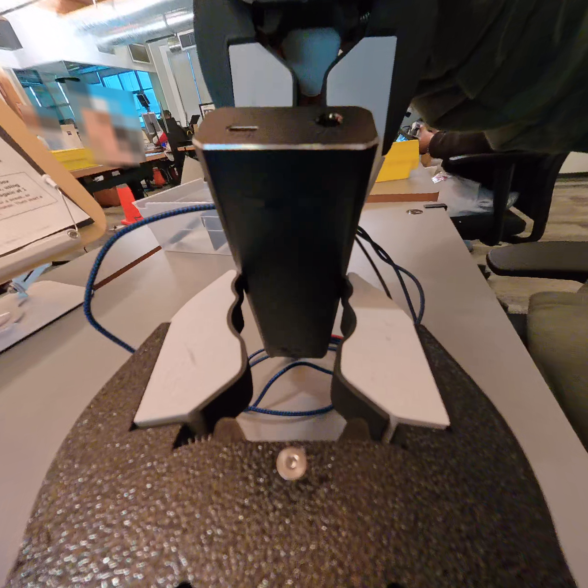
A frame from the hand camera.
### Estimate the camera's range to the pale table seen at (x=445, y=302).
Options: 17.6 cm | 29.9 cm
29.9 cm

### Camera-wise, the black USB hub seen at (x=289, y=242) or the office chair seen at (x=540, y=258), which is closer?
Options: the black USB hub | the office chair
the black USB hub

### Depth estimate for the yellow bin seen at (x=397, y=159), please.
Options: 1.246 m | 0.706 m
0.706 m

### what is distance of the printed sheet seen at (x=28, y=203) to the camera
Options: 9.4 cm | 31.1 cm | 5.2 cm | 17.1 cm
31.1 cm

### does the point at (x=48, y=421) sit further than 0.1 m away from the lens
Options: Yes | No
Yes

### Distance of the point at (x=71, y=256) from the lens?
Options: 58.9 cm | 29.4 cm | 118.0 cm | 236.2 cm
236.2 cm

